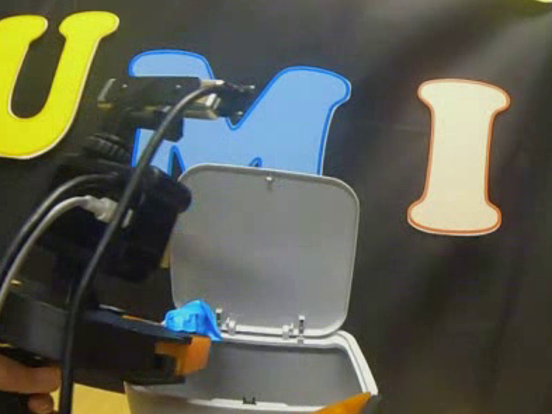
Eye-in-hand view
Based on this photo, what's the distance between the spot at (399, 295) and the spot at (243, 357), in millimetres? A rough figure will do.
321 mm

Given the spot at (283, 399) and the spot at (368, 222), return the one farther from the camera.
the spot at (368, 222)

What's the as-the-crow-flies distance from the spot at (368, 222) to the spot at (283, 399), in millimetres? A rough figure will do.
340 mm

